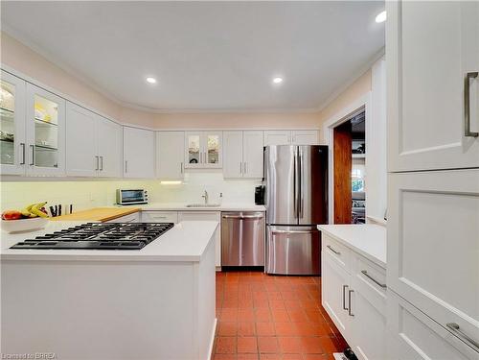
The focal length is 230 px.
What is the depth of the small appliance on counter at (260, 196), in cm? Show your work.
Edges: (259, 185), (259, 205)
Real span ≈ 32.9 cm
Span in pixels = 205 - 185 = 20 px
Depth = focal length · real span / span in pixels = 230 · 32.9 / 20 = 378.4 cm
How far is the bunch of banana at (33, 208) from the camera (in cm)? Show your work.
Edges: (22, 213), (46, 209)
Real span ≈ 19.4 cm
Span in pixels = √((46 - 22)² + (213 - 209)²) = 24 px
Depth = focal length · real span / span in pixels = 230 · 19.4 / 24 = 185.9 cm
